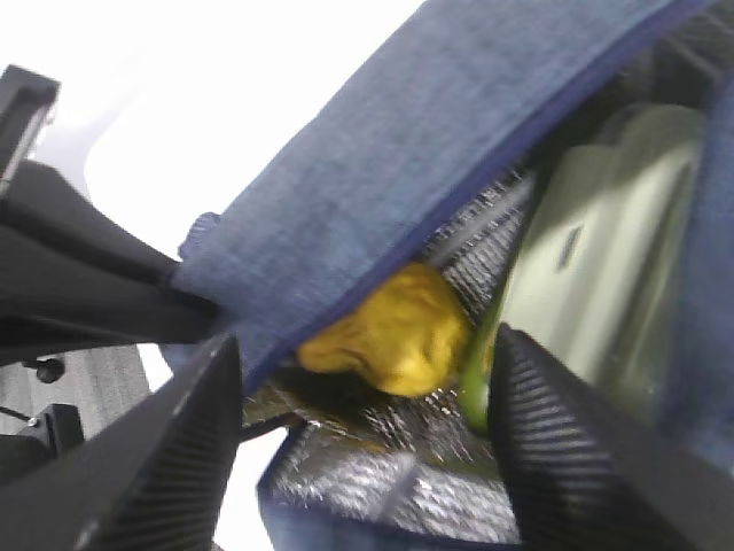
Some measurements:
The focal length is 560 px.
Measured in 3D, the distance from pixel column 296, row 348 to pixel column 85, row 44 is 56 centimeters.
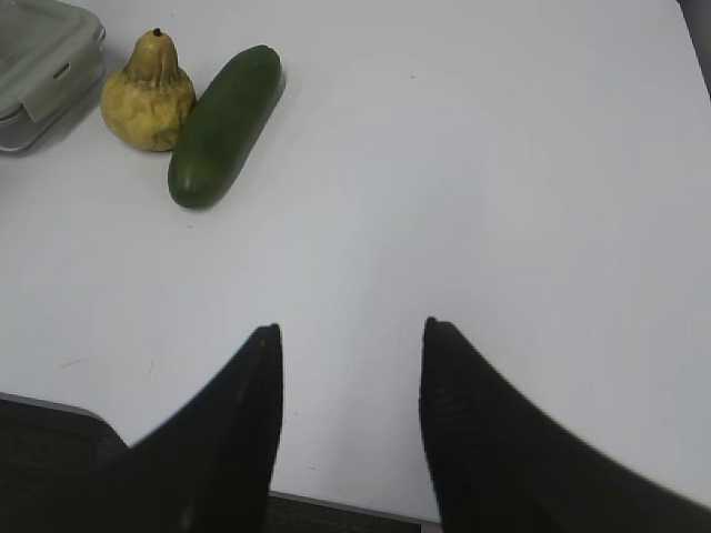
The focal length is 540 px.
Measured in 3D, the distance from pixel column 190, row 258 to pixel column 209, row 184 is 5 centimeters.
